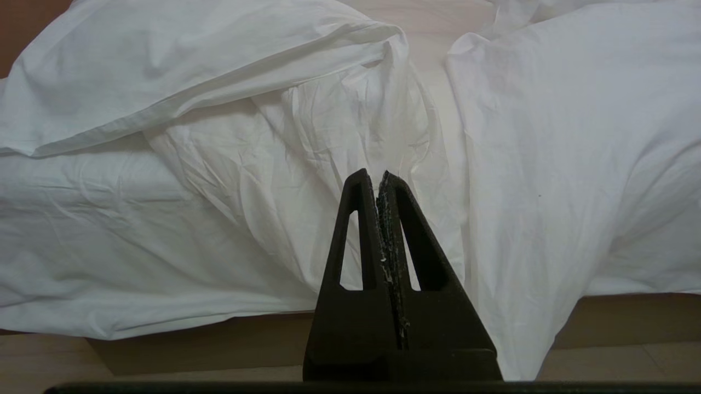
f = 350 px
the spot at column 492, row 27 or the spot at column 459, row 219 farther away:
The spot at column 492, row 27
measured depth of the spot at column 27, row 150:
17.5 in
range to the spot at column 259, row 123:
15.8 in
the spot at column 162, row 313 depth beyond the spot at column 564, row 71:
3.8 in
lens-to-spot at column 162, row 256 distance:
19.6 in
